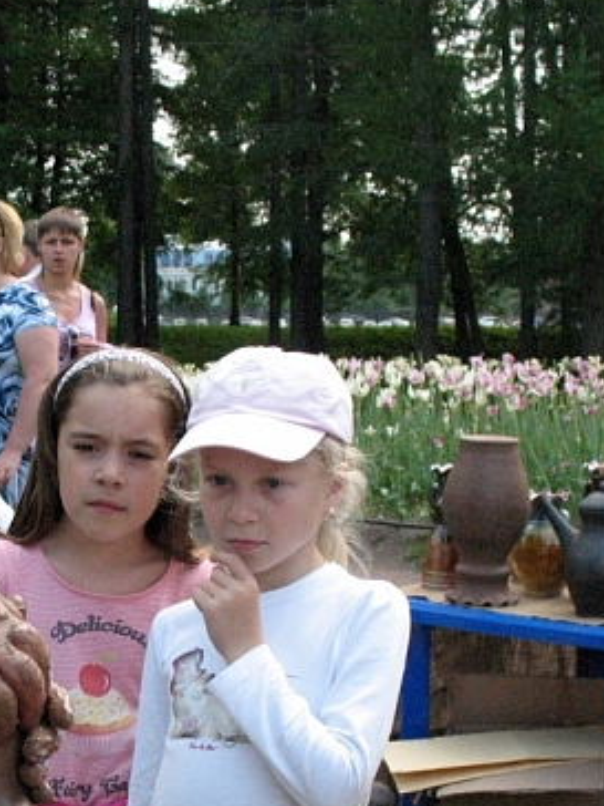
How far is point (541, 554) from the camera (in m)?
4.965
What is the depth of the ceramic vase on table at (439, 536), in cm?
502.7
